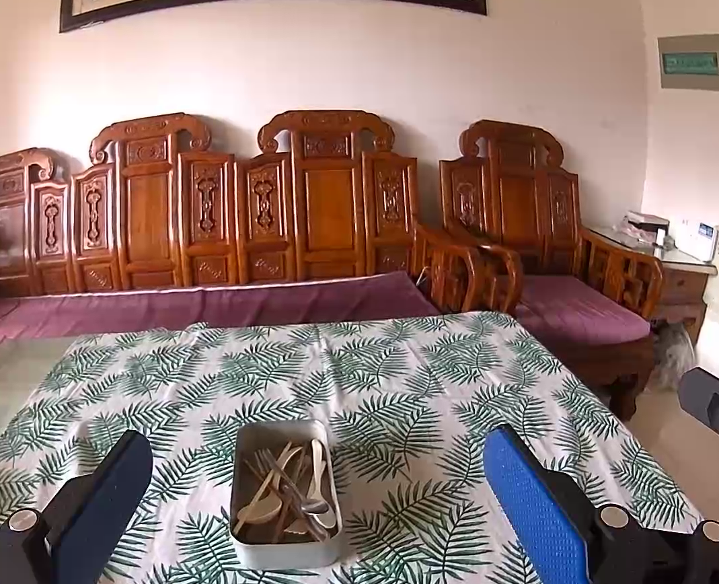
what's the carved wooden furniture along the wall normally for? Sitting on
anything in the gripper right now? No, the blue fingers are open and not holding anything.
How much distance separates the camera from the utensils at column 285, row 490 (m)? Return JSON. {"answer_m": 0.46}
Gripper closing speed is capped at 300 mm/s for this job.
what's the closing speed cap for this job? The closing speed is capped at 300 mm/s.
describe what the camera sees A living room with carved wooden seating behind a table with a leaf-print cloth, where a metal container of utensils sits between two blue gripper fingers.
